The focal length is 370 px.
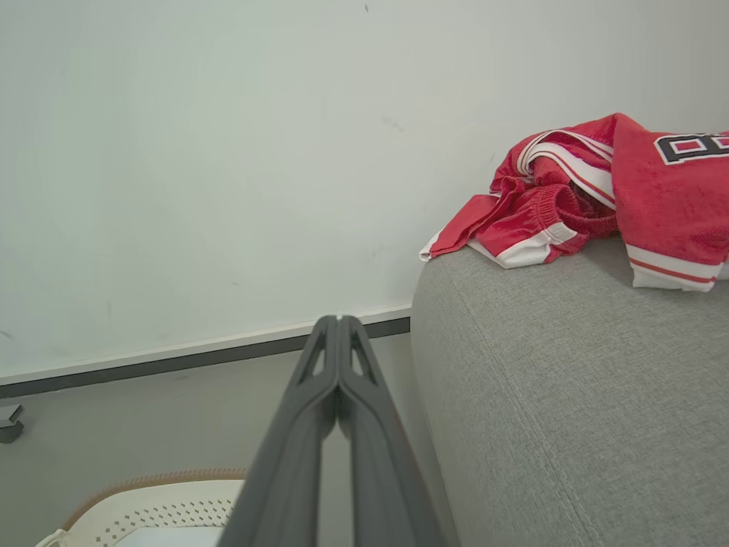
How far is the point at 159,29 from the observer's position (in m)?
0.529

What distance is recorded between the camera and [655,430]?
0.201 meters

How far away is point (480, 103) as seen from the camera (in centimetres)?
61.8

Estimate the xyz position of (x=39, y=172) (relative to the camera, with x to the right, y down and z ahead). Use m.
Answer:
(-0.559, -0.177, 0.602)

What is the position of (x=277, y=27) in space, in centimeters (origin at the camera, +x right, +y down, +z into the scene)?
(-12.6, -35.2, 54.4)

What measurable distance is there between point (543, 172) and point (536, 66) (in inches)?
13.88

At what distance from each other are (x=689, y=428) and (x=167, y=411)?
32.36 inches

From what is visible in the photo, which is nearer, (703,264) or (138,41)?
(703,264)

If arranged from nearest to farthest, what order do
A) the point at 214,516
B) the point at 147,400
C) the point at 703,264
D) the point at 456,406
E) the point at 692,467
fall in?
the point at 692,467 < the point at 703,264 < the point at 456,406 < the point at 214,516 < the point at 147,400

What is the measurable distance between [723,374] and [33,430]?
111.0 cm

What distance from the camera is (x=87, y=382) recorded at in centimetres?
82.7

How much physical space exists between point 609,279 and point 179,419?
2.471 ft

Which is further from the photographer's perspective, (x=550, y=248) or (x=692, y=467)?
(x=550, y=248)

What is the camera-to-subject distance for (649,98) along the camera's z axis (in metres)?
0.631

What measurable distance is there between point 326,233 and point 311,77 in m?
0.255

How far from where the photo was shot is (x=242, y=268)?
0.723 m

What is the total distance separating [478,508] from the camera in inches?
10.34

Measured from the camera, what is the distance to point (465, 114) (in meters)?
0.624

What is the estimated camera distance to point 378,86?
0.592 metres

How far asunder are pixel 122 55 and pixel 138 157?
14.9 cm

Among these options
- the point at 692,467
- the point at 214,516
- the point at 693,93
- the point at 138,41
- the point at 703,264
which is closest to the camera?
the point at 692,467

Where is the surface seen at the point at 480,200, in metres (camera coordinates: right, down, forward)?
(0.133, -0.085, 0.445)

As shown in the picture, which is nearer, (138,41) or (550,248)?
(550,248)
